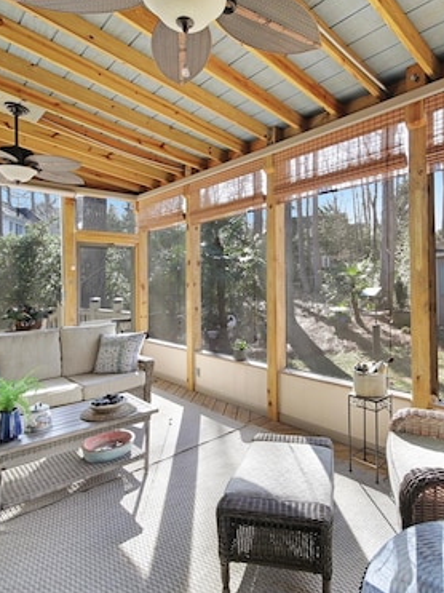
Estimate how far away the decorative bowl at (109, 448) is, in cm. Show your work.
Edges: (78, 452), (133, 442)
True size ~ 38.1 cm
Size in the image = sqrt((133 - 78)**2 + (452 - 442)**2) = 56 px
Focal length ~ 390 px
Depth = focal length * true size / size in the image = 390 * 38.1 / 56 = 265.3 cm
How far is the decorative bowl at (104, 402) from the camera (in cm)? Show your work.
Edges: (89, 408), (124, 400)
True size ~ 25.5 cm
Size in the image = sqrt((124 - 89)**2 + (408 - 400)**2) = 36 px
Depth = focal length * true size / size in the image = 390 * 25.5 / 36 = 276.2 cm
